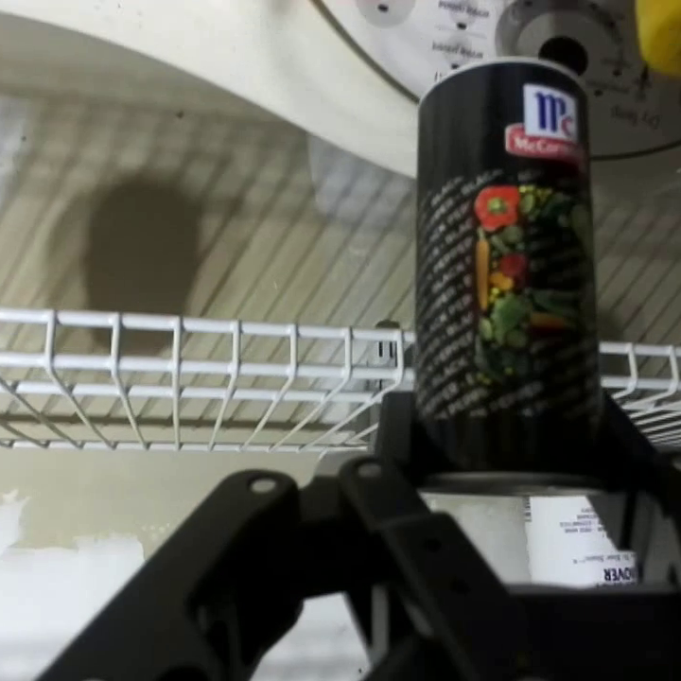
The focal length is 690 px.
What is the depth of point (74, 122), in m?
0.659
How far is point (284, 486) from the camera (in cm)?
11.8
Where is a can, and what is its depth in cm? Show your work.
Location: (509, 275)
Endpoints: (484, 62), (521, 471)
Size in pixels = √((521 − 484)² + (471 − 62)²) = 411 px
Actual size ≈ 8.8 cm
Distance = focal length × actual size / size in pixels = 690 × 8.8 / 411 = 14.8 cm
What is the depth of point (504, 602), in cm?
8.5
